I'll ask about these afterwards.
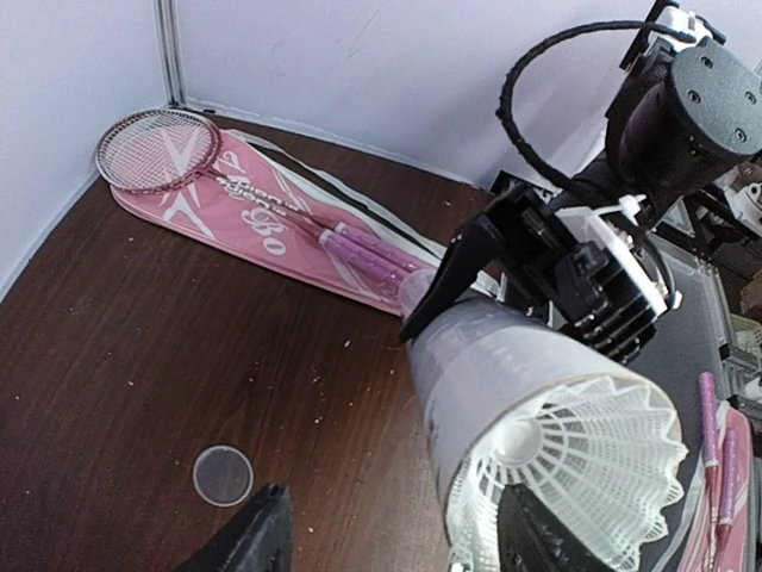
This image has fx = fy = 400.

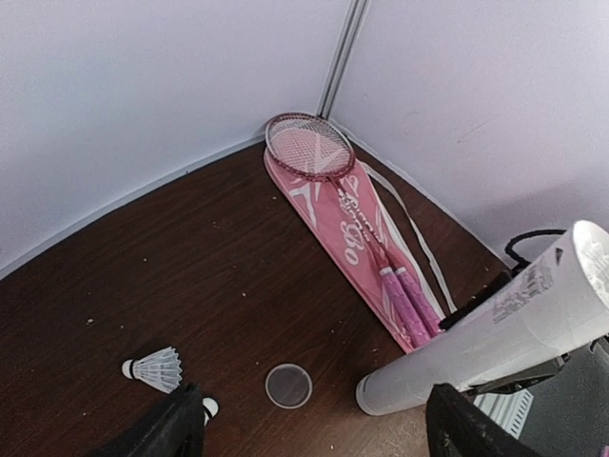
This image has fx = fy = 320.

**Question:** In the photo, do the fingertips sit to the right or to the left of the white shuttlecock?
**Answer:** right

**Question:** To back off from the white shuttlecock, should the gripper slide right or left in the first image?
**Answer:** left

